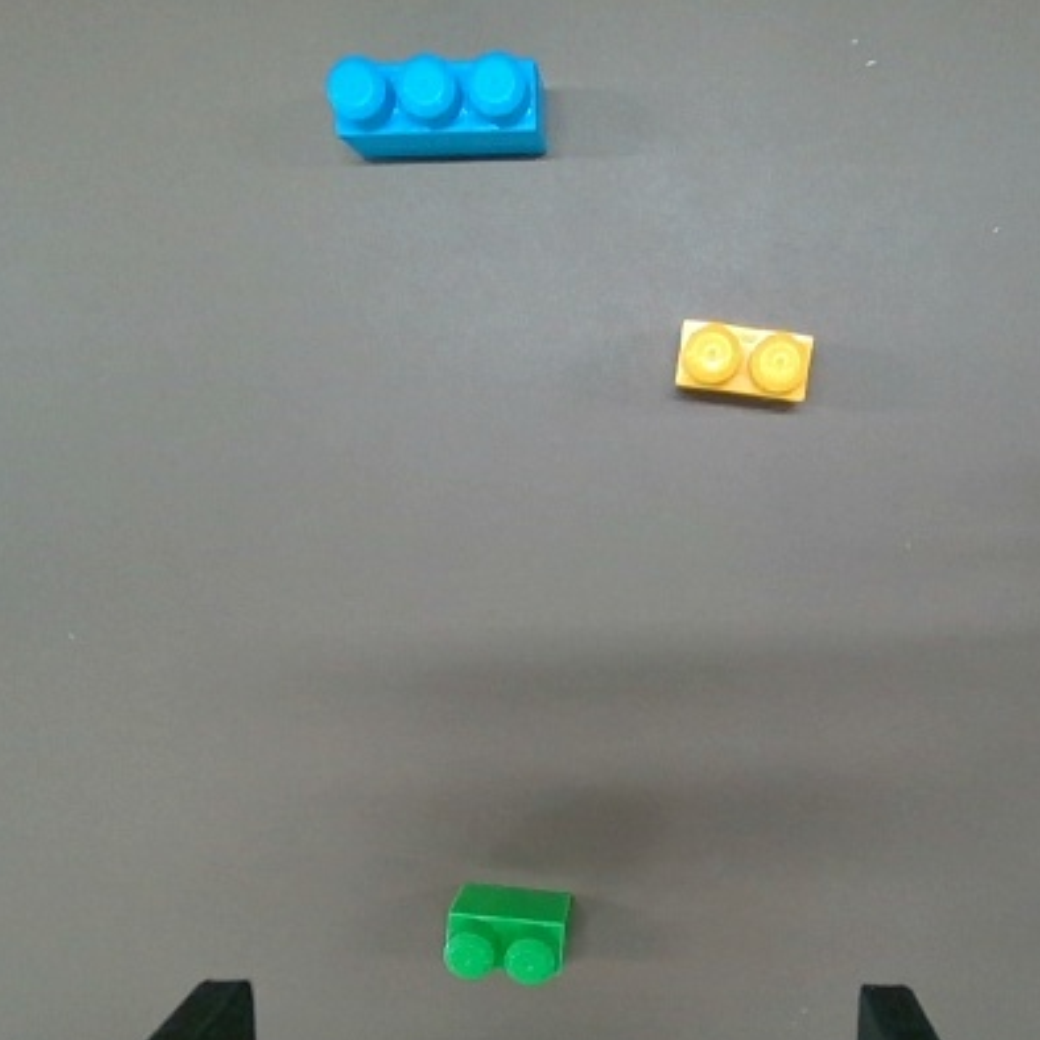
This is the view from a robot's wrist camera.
Operator: the green two-stud brick near column 508, row 933 vs the longer blue three-stud brick near column 436, row 101, which is further away
Reply in plain English.
Robot: The green two-stud brick is more distant.
Operator: In the real world, how wide is the green two-stud brick near column 508, row 933? (Unit: m) A rough figure will do. Reply in plain English.
Robot: About 0.06 m across.
Operator: How far into the scene is the yellow block near column 745, row 362, counting from the camera? (Unit: m) A rough figure will do. Reply in plain English.
Robot: Looks like 0.48 m.
